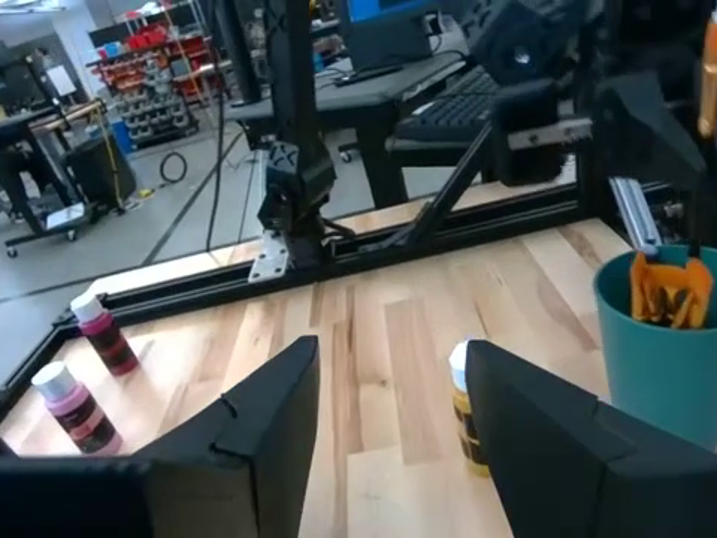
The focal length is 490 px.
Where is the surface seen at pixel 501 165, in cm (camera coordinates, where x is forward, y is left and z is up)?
(30.7, -9.0, 6.5)

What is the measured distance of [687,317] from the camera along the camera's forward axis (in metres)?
0.238

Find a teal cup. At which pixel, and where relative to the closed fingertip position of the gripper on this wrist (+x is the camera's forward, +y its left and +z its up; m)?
(681, 351), offset (0.136, -0.156, -0.022)

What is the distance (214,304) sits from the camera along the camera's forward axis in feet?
2.093

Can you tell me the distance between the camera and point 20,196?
3816 mm

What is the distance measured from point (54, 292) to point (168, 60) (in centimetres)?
294.4

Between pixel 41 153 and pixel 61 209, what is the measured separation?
50.9 cm

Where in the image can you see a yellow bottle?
(466, 411)

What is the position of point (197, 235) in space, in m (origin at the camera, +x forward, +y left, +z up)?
(3.337, 1.116, 0.233)

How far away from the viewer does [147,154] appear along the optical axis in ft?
17.870

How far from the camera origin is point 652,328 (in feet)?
0.814

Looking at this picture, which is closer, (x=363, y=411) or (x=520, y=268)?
(x=363, y=411)

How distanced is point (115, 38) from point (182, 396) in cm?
540.8

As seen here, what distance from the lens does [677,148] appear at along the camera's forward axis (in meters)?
0.226

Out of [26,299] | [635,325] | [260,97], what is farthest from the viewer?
[26,299]

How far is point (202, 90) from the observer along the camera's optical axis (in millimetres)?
5247

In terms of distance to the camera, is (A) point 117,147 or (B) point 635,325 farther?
(A) point 117,147

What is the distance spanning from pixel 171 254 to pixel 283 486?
3.322m

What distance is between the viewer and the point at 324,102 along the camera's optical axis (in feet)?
2.956
